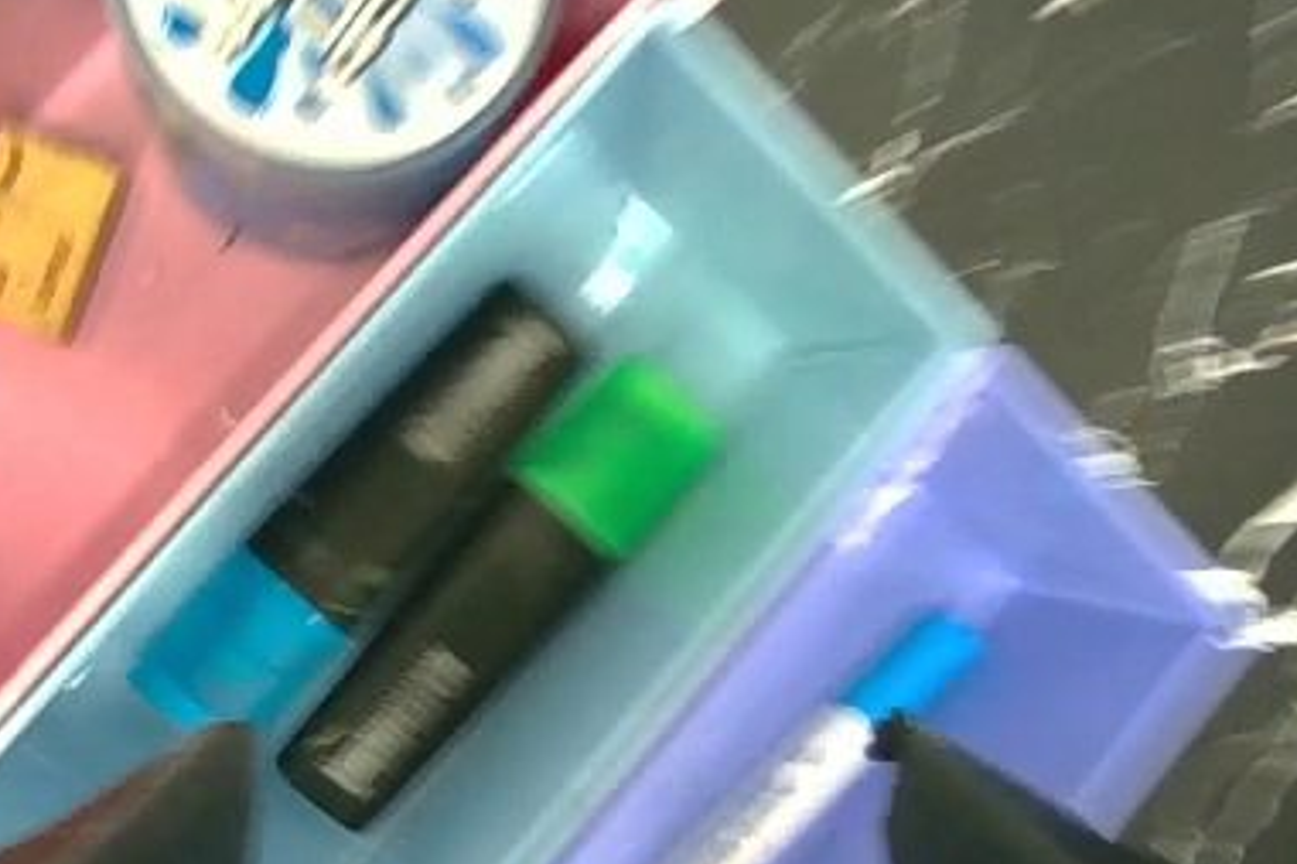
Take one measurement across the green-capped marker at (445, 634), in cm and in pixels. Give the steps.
True size ≈ 10.7 cm
Edge pixels: (295, 787), (683, 393)
Size in the image = √((683 - 295)² + (787 - 393)²) = 553 px
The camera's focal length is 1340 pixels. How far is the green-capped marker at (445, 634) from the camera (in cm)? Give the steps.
Distance from the camera = focal length × true size / size in the image = 1340 × 10.7 / 553 = 25.9 cm
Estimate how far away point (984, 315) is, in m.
0.30
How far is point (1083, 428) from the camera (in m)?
0.30
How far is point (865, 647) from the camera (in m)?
0.29
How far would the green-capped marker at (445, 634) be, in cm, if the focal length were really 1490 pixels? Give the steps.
Distance from the camera = focal length × true size / size in the image = 1490 × 10.7 / 553 = 28.8 cm
